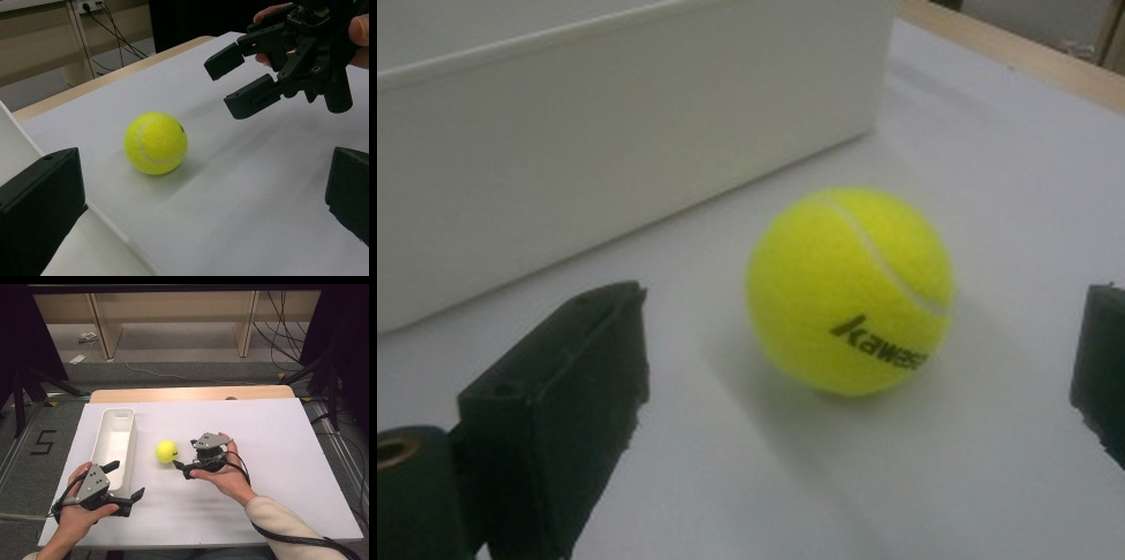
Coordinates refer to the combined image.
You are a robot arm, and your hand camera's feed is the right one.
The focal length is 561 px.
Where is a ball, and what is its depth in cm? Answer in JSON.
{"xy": [851, 289], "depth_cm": 15.4}
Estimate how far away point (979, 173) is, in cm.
28.8
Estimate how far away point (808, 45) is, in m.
0.246
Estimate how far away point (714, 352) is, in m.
0.207
